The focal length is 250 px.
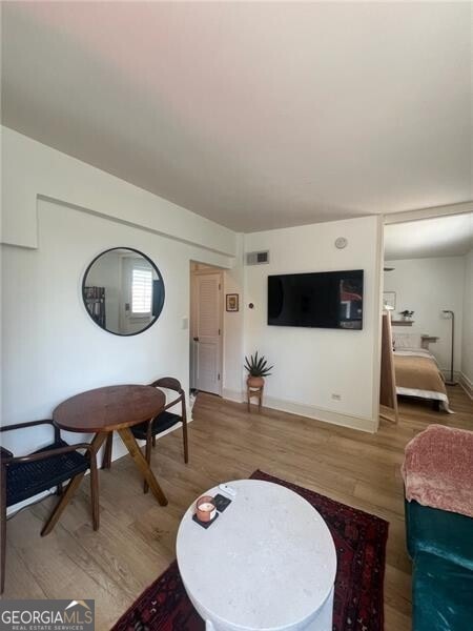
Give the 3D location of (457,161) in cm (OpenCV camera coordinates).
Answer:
(162, -113, 185)

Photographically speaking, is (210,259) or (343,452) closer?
(343,452)

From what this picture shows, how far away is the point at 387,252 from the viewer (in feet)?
16.9

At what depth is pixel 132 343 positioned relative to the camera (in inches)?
99.8

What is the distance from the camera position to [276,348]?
365cm

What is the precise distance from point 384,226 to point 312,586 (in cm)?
326

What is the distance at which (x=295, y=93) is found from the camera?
1.28 meters

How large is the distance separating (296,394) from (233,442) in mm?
1198

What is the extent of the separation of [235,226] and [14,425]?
10.1 feet

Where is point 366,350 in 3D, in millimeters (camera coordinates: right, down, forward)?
(1564, 424, 3043)

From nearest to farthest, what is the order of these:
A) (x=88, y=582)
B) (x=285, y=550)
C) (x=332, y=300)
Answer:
(x=285, y=550) < (x=88, y=582) < (x=332, y=300)

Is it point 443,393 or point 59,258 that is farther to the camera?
point 443,393

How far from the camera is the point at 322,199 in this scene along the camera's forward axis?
2559 millimetres

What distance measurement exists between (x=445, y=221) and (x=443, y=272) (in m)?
2.65

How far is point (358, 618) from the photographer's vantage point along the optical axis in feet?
3.84

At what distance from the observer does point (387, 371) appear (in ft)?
10.6

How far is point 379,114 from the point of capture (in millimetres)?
1407

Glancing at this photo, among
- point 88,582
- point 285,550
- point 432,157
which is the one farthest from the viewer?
point 432,157

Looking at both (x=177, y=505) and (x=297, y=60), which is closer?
(x=297, y=60)

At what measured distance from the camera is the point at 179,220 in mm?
2795

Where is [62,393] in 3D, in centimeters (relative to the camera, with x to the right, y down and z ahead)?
(-138, 62, 200)

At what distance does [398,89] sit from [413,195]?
4.82 ft

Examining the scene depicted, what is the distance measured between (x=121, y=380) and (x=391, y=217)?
3.44 m
